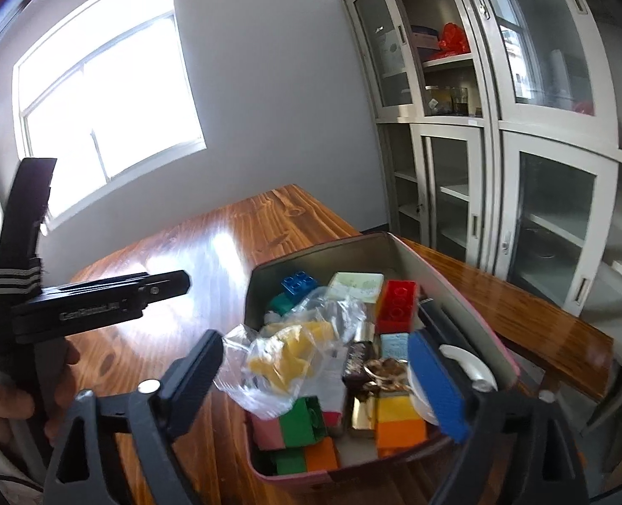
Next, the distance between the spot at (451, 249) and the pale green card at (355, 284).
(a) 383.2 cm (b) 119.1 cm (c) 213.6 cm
b
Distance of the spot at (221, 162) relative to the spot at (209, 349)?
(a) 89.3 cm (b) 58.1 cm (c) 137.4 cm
c
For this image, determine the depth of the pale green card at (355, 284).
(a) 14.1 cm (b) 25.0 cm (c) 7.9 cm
b
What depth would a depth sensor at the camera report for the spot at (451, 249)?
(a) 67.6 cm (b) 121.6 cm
b
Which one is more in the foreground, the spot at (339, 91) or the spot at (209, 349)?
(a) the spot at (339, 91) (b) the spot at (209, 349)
b
